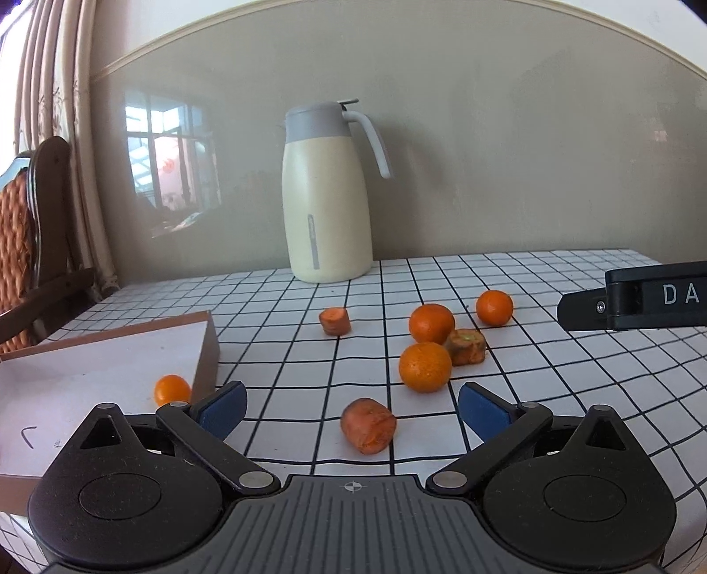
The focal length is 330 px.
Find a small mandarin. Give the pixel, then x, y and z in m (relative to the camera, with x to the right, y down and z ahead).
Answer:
(171, 390), at (-0.137, 0.064, 0.217)

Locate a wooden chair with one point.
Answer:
(31, 247)

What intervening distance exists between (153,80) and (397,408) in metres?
0.777

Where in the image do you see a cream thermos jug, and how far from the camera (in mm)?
(329, 194), 445 mm

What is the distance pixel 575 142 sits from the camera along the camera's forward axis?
494mm

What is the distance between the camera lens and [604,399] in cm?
18.8

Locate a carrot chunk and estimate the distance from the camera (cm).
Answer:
[368,424], 18.0 cm

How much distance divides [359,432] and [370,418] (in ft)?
0.034

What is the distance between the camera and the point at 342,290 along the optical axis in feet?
1.500

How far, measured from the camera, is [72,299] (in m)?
0.527

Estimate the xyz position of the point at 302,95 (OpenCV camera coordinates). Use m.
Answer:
(-0.093, -0.384, 0.510)

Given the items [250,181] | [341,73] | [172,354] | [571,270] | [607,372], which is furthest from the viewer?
[250,181]

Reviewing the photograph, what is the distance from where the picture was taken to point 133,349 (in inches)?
11.35

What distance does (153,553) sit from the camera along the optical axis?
3.5 centimetres

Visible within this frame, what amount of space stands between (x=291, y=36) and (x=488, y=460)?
27.20 inches

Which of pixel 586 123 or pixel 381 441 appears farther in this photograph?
pixel 586 123

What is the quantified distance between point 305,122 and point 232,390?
0.415 metres

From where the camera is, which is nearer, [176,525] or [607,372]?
[176,525]

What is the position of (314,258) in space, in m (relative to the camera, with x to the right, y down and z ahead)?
(-0.056, -0.068, 0.472)

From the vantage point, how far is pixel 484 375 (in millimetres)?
246

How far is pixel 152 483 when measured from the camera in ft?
0.171

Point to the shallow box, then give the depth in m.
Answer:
[89,375], 0.273 m
